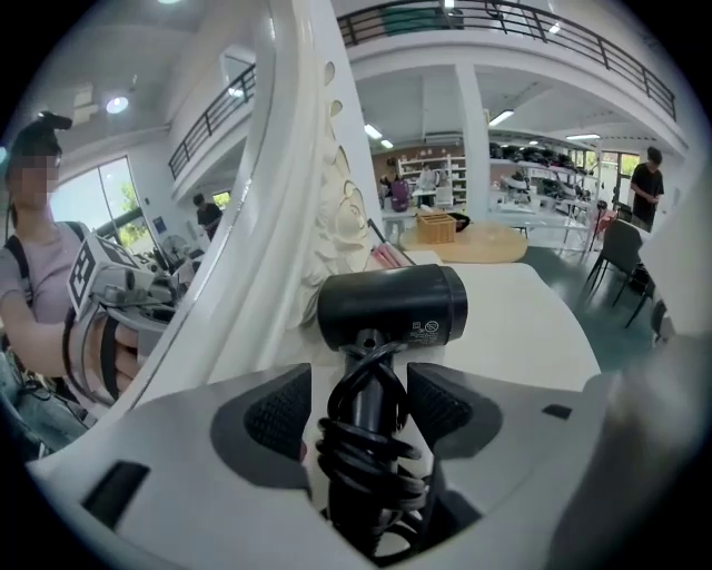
The dryer seen at (393, 310) is how far from the camera?
About 13.0cm.
The surface at (358, 147) is how far from the camera?
About 36.6cm.
The surface at (442, 291) is how far from the camera?
About 12.7cm.
The surface at (226, 353) is how far from the camera?
About 7.1cm.
